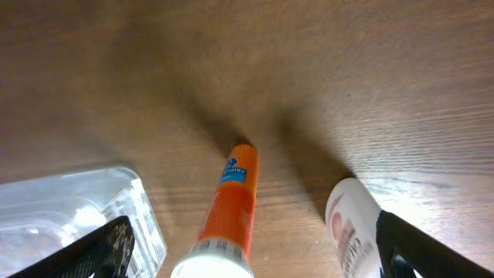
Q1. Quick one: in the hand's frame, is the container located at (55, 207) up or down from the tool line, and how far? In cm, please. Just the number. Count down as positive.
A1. 3.4

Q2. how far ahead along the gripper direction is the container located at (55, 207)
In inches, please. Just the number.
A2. 2.0

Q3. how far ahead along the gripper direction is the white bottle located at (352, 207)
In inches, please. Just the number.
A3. 3.0

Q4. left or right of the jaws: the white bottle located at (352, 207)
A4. right

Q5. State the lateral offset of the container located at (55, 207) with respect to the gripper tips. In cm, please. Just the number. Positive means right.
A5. -12.0

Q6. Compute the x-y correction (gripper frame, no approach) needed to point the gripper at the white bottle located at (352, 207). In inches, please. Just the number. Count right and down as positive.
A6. (3.2, 2.1)

